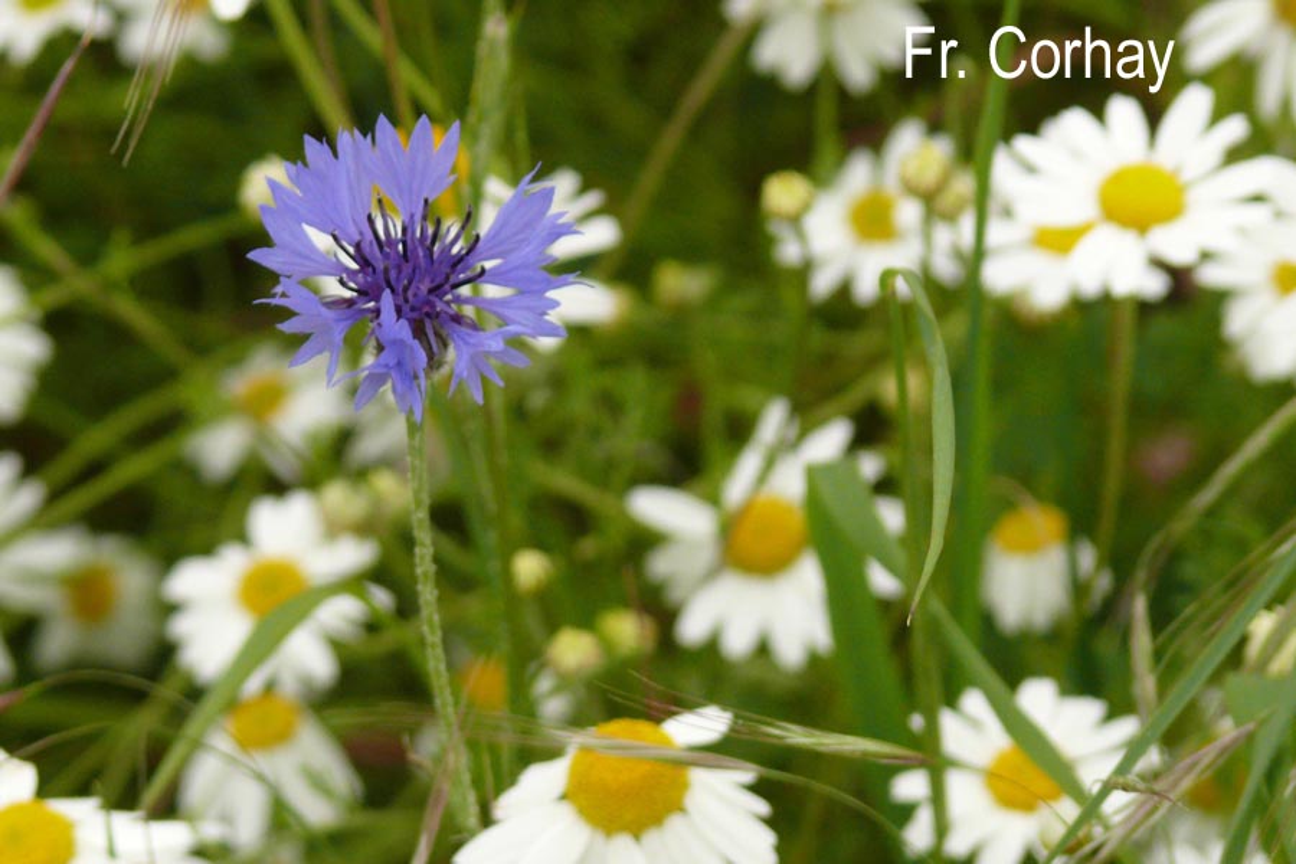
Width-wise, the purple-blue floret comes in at 3.5 centimetres.
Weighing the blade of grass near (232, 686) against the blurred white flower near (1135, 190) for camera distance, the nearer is the blade of grass.
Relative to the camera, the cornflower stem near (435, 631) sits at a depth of 29.4 centimetres.
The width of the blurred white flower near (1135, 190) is 4.2 centimetres.
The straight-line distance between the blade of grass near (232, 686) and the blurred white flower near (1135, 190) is 16.8 centimetres.
